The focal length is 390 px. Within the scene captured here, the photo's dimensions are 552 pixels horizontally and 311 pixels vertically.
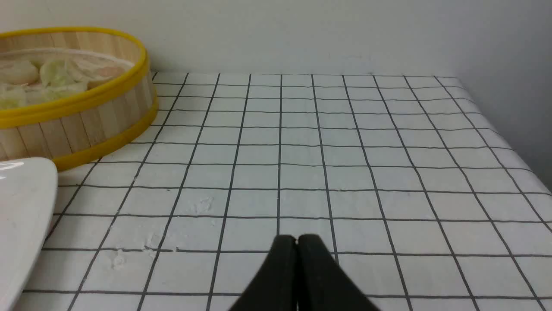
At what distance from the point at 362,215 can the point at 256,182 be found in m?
0.108

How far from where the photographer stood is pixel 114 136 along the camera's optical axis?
422mm

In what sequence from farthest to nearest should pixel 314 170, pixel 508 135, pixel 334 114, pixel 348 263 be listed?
pixel 508 135 → pixel 334 114 → pixel 314 170 → pixel 348 263

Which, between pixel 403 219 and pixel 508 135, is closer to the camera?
pixel 403 219

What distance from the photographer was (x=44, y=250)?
31.1 cm

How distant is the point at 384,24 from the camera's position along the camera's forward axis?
55.4cm

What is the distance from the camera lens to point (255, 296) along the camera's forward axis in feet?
0.267

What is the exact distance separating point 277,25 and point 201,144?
0.226m

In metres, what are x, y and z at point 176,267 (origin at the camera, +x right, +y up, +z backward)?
(-0.082, -0.080, -0.299)

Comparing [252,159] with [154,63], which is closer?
[252,159]

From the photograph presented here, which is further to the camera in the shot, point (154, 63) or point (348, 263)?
point (154, 63)

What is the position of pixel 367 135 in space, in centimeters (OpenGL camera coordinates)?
(9.7, 3.1, -45.8)

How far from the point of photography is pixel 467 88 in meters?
0.613

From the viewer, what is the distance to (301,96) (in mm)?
542

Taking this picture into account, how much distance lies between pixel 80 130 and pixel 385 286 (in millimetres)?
319

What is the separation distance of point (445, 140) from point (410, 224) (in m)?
0.158

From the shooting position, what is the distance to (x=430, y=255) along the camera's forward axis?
0.310 m

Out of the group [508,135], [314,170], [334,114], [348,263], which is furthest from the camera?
[508,135]

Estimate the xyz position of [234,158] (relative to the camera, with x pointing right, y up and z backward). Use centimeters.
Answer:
(-5.3, 0.4, -41.7)

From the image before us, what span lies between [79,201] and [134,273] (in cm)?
10.9

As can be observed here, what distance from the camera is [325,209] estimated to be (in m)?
0.353

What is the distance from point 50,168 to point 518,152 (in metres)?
0.703

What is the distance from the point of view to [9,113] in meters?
0.349
